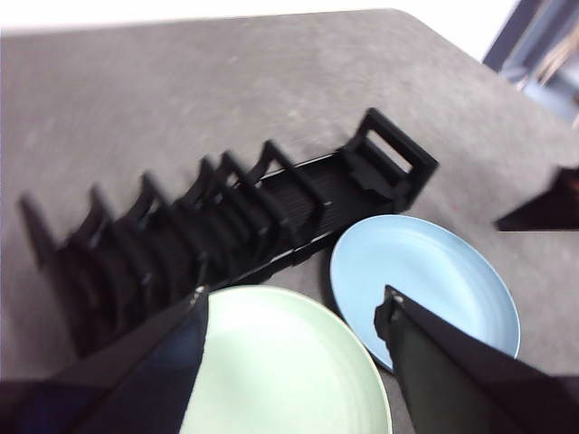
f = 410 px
Am I to the right of the blue plate @ [403, 252], meaning I should slide left? (Y/N) Answer: N.
As seen by the hand camera, should the hand move up or down to line up on the green plate @ [286, 368]? Answer: Down.
How far is the green plate @ [286, 368] beyond where the jaws currently end, along the gripper axis? Answer: 17.5 cm.
If we only count the gripper's forward direction, how far is the blue plate @ [403, 252] from the fingertips? Answer: 32.3 cm.
How far must the arm move sideways so the gripper is aligned with the green plate @ [286, 368]? Answer: 0.9 cm to the left.
